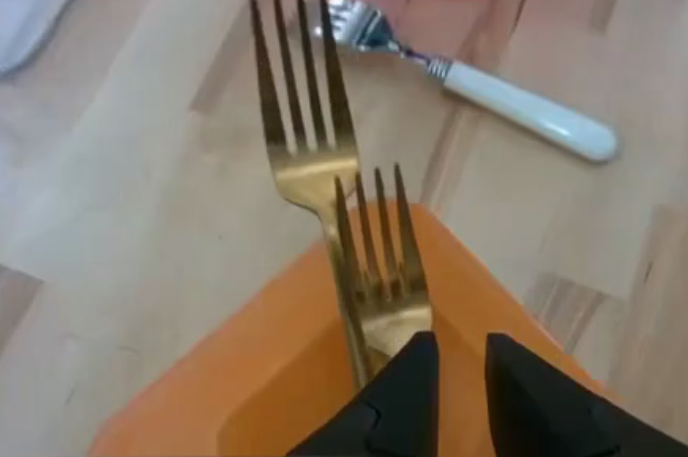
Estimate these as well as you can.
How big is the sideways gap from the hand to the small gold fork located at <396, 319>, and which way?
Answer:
16 mm left.
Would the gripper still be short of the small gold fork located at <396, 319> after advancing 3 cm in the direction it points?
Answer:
Yes.
